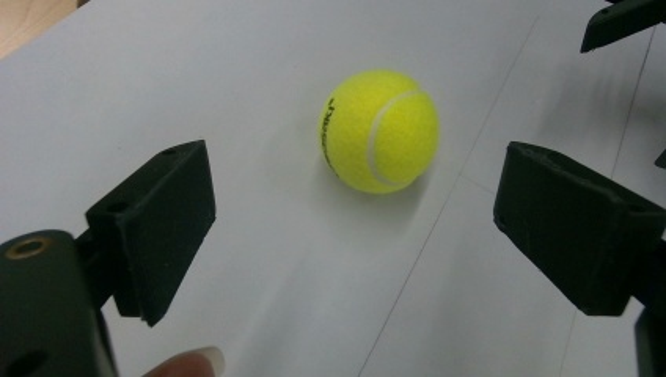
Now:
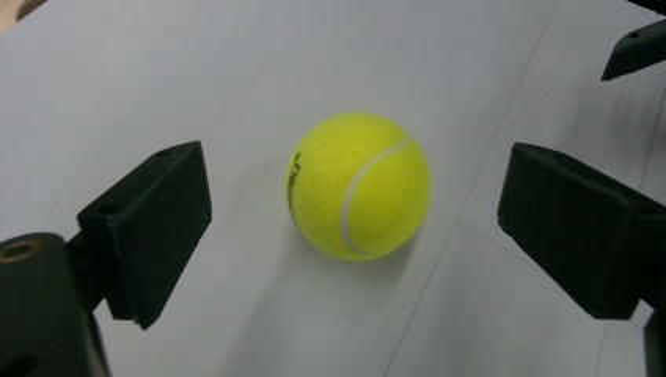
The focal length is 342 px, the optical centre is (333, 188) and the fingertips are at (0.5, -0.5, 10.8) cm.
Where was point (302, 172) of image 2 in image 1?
[336, 111]
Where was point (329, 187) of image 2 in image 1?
[359, 120]
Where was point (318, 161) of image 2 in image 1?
[350, 100]
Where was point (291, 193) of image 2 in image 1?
[325, 131]
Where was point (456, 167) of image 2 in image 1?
[459, 131]
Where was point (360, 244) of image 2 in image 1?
[383, 169]
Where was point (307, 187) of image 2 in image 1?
[340, 122]
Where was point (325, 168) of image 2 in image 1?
[356, 106]
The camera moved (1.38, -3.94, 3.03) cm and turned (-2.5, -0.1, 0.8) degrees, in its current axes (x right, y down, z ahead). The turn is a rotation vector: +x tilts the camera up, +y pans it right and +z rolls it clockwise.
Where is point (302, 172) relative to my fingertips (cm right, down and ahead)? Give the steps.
In image 1: (336, 111)
Lens distortion: small
With the camera's turn undone = (336, 111) rotated by (2.5, 0.1, -0.8) degrees = (335, 95)
Disparity in y = 95 - 172 = -77 px
Pixels from centre = 95 - 188 = -93 px
Depth = (focal length * move down - pixels from centre * move ahead) / disparity = (342 * (-3.94) - (-93) * 3.03) / (-77) = (-1347.48 - (-281.79)) / (-77) = -1065.69 / (-77) = 13.8 cm
Right of the camera = (x - centre x) * depth / focal length = (302 - 333) * 13.8 / 342 = -1.3 cm
Down from the camera = (y - centre y) * depth / focal length = (172 - 188) * 13.8 / 342 = -0.6 cm
From the fingertips = (right, down, depth) - fingertips = (-1.3, -0.6, 13.8) - (0.5, -0.5, 10.8) = (-1.8, -0.1, 3.0) cm
Is that point where the fingertips would close? no
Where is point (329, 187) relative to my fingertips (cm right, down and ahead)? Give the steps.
In image 1: (359, 120)
Lens distortion: small
With the camera's turn undone = (359, 120) rotated by (2.5, 0.1, -0.8) degrees = (359, 104)
Disparity in y = 104 - 187 = -83 px
Pixels from centre = 104 - 188 = -84 px
Depth = (focal length * move down - pixels from centre * move ahead) / disparity = (342 * (-3.94) - (-84) * 3.03) / (-83) = (-1347.48 - (-254.52)) / (-83) = -1092.96 / (-83) = 13.2 cm
Right of the camera = (x - centre x) * depth / focal length = (329 - 333) * 13.2 / 342 = -0.2 cm
Down from the camera = (y - centre y) * depth / focal length = (187 - 188) * 13.2 / 342 = 0.0 cm
From the fingertips = (right, down, depth) - fingertips = (-0.2, 0.0, 13.2) - (0.5, -0.5, 10.8) = (-0.7, 0.5, 2.4) cm
Is that point where the fingertips would close? no
